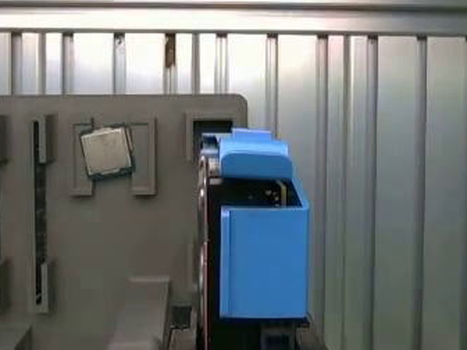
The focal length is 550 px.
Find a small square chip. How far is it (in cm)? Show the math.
Location: (107, 149)
Opposite edges: (103, 128), (111, 176)
Size in the image = √((111 − 103)² + (176 − 128)²) = 49 px
Physical size ≈ 3.6 cm
Depth = focal length × physical size ÷ size in the image = 550 × 3.6 ÷ 49 = 40.4 cm
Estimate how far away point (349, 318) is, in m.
0.439
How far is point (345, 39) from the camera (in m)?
0.437
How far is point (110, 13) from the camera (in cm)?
42.9
